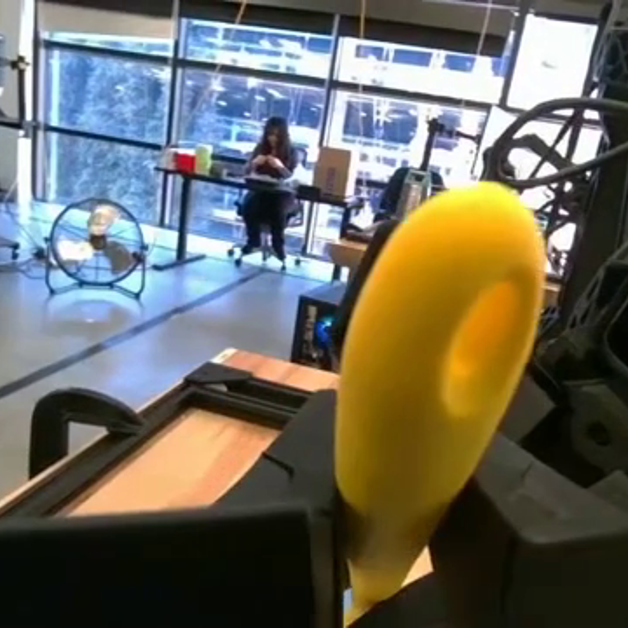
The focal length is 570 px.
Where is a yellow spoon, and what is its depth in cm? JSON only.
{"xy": [435, 356], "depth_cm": 5.9}
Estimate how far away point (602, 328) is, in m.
0.154
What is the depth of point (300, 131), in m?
4.453
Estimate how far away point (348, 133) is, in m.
4.374
